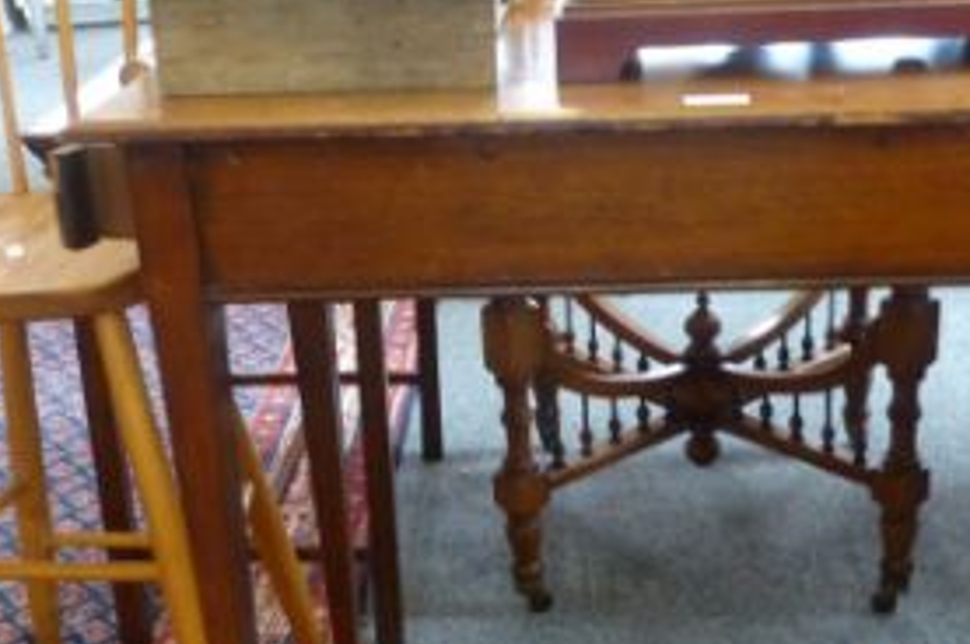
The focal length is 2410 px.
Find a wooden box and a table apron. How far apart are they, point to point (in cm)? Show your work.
Wooden box: pixel (334, 15), depth ≈ 165.7 cm
Table apron: pixel (691, 204), depth ≈ 163.4 cm
Offset across the image ≈ 27.7 cm
Depth offset = 165.7 - 163.4 = 2.3 cm
Straight-line distance = √(offset across the image² + depth offset²) = √(27.7² + 2.3²) = 27.8 cm
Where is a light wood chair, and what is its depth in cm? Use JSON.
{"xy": [5, 299], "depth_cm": 198.5}
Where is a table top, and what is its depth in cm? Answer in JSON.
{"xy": [786, 89], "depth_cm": 163.9}
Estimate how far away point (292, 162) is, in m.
1.64
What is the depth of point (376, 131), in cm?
160.7
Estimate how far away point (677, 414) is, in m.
2.78
